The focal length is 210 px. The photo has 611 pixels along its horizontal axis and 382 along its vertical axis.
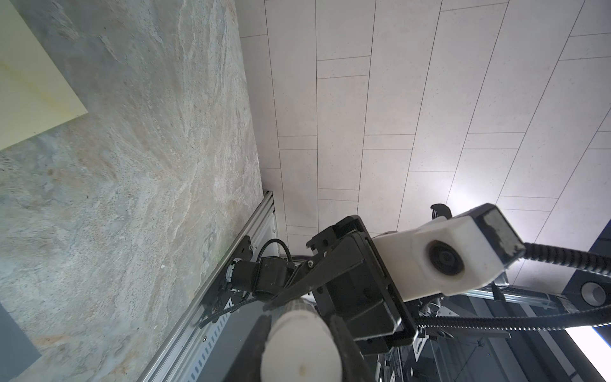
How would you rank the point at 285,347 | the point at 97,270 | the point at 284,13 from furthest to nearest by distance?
the point at 284,13 → the point at 97,270 → the point at 285,347

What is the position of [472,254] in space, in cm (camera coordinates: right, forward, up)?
(9.0, 10.8, -2.4)

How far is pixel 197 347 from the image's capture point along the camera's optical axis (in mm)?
399

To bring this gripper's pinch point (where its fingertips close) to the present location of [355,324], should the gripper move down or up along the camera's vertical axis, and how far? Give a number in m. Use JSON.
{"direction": "down", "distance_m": 0.026}

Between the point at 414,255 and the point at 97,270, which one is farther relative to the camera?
the point at 97,270

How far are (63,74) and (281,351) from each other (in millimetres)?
296

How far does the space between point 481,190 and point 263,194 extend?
63.2cm

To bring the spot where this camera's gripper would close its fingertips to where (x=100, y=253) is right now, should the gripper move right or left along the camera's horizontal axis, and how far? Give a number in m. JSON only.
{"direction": "left", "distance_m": 0.217}

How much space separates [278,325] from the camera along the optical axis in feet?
0.260

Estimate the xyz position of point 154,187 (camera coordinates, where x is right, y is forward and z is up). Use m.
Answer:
(-0.198, 0.301, 0.021)

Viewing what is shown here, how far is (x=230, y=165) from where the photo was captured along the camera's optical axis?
0.490m

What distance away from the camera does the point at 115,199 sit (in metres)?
0.251

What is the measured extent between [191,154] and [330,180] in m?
0.431

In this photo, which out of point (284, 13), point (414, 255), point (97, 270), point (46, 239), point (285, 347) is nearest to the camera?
point (285, 347)

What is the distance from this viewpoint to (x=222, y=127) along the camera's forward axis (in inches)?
17.72

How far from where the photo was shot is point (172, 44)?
316mm

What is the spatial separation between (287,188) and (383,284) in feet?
1.927

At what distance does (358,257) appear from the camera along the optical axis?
165 millimetres

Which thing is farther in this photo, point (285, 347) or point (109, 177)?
point (109, 177)

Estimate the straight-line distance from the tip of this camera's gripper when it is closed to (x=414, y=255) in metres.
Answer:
0.087

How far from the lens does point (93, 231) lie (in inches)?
9.11

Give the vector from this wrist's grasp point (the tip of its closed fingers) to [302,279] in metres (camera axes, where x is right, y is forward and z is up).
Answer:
(0.006, 0.049, 0.003)

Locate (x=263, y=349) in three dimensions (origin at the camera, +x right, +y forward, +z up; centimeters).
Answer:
(-1.1, 7.6, -4.9)

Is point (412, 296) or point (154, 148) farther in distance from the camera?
point (154, 148)

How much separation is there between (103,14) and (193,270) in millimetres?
344

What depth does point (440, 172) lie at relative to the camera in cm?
59.8

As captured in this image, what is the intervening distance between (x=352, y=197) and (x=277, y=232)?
31.1 cm
